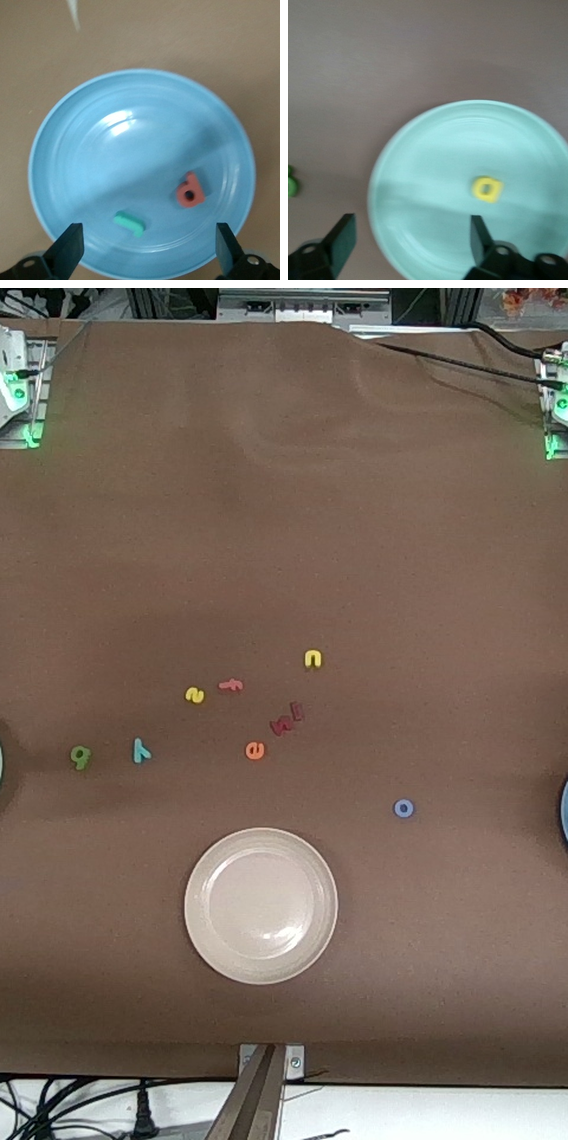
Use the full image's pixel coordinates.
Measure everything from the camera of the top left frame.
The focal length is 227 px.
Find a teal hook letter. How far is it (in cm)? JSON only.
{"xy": [130, 221], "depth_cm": 22.1}
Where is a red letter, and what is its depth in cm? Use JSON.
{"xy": [190, 193], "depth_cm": 21.8}
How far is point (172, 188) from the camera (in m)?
0.220
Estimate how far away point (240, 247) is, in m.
0.118
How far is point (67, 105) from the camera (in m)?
0.187
